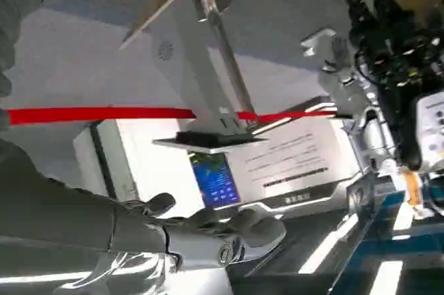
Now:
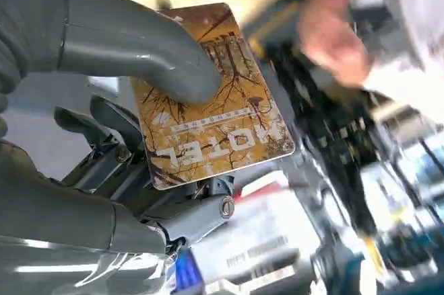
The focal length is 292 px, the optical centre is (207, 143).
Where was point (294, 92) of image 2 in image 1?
[357, 1]
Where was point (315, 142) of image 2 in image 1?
[369, 60]
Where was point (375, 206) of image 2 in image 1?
[426, 138]
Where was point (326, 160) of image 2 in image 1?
[378, 81]
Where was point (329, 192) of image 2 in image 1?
[374, 117]
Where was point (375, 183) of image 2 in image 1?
[433, 112]
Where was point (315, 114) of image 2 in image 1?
[377, 27]
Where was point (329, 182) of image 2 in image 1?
[377, 106]
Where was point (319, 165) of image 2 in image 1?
[368, 86]
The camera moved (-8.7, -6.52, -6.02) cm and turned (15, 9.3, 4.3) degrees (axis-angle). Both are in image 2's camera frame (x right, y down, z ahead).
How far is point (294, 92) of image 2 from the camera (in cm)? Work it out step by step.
Match in image 1: (357, 1)
Lens distortion: small
Without the rotation = (357, 1) rotated by (-15, -9.3, -4.3) degrees = (285, 85)
Shift in x = 285 - 294 = -9 px, too small to triangulate
Estimated depth ~ 212.9 cm
